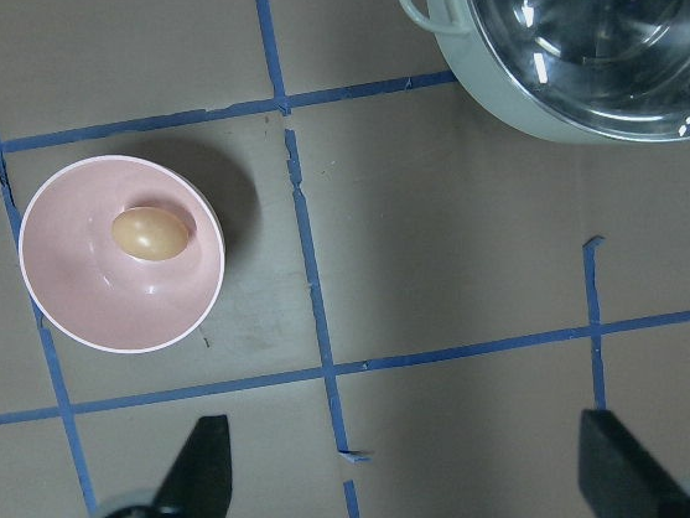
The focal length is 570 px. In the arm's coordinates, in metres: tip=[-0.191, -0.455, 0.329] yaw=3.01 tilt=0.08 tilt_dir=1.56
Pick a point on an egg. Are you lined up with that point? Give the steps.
Egg: at (148, 233)
Going straight down, the gripper lands at: (367, 218)
Offset right in the picture ≈ -0.173 m
Offset up in the picture ≈ -0.004 m
Picture right, in the arm's axes = (cos(yaw), sin(yaw)) = (cos(3.01), sin(3.01)) = (-0.991, 0.131)
Picture up, in the arm's axes = (-sin(yaw), cos(yaw)) = (-0.131, -0.991)
Move = offset right × picture right + offset up × picture up = -0.173 × (-0.991, 0.131) + (-0.004) × (-0.131, -0.991) = (0.172, -0.019) m
New position = tip + move = (-0.191, -0.455) + (0.172, -0.019) = (-0.019, -0.474) m
Distance to move = √(0.172² + (-0.019)²) = 0.173 m
Lined up (within 0.02 m)? 0.173 ≥ 0.02, so no
